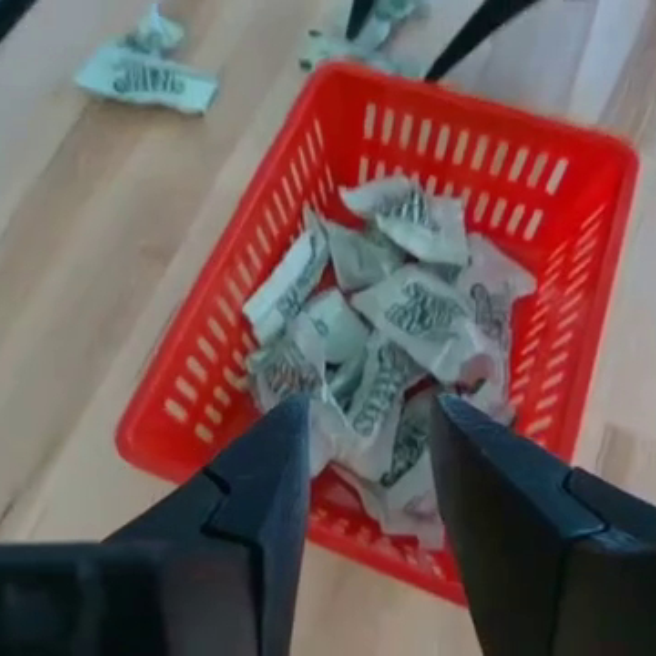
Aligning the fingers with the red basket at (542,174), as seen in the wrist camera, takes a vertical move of 32 millimetres up.
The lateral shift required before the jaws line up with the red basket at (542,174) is 66 millimetres to the right.
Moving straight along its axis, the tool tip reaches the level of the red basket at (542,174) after 121 millimetres.
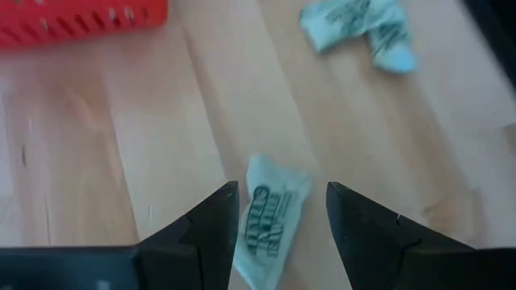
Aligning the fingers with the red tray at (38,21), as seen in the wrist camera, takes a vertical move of 68 millimetres up.
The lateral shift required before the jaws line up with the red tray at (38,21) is 105 millimetres to the left.
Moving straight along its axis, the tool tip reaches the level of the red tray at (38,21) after 25 millimetres.
